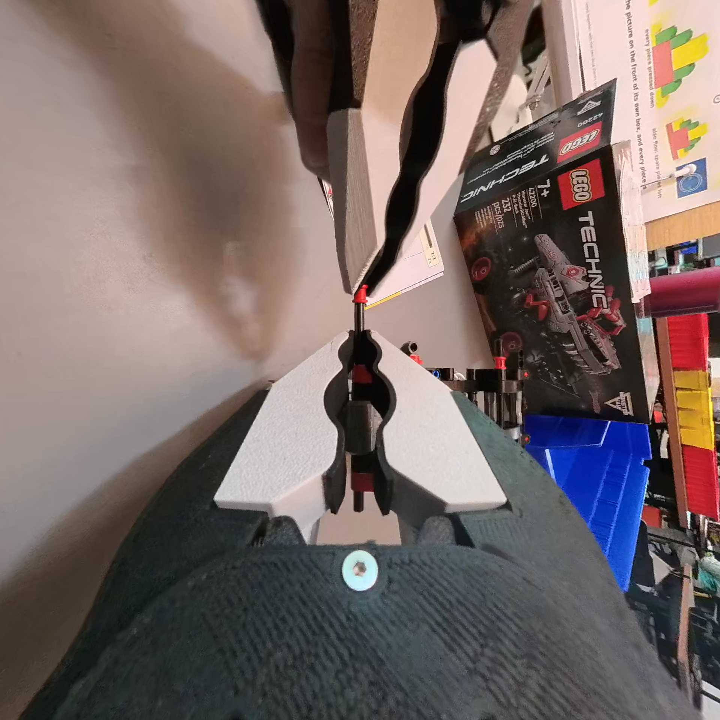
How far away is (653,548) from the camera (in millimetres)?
3918

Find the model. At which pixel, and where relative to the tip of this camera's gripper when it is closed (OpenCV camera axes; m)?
(487, 380), offset (0.087, 0.028, 0.053)

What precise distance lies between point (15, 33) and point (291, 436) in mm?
210

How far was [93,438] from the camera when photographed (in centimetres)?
14.0

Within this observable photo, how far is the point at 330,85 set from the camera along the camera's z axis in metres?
0.096

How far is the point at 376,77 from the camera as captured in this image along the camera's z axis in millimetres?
92

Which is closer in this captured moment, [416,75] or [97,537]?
[416,75]

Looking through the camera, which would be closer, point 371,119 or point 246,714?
point 246,714

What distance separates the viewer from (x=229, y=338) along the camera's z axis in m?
0.181

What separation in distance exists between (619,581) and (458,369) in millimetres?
346

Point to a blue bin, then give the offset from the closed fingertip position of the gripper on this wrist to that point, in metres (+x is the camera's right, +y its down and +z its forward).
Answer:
(592, 467), offset (0.418, 0.209, 0.391)

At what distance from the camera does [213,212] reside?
0.178 m

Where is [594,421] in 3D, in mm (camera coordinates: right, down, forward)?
(279, 73, 359)

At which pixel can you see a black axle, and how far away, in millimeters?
(358,315), 140 millimeters

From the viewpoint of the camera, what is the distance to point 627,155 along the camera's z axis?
0.275 metres

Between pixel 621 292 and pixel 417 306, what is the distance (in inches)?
7.12

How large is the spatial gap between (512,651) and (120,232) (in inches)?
8.03

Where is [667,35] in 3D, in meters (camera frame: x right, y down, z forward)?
(0.291, -0.307, 0.286)

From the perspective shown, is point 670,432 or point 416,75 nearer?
point 416,75

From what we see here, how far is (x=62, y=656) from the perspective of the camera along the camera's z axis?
130 mm
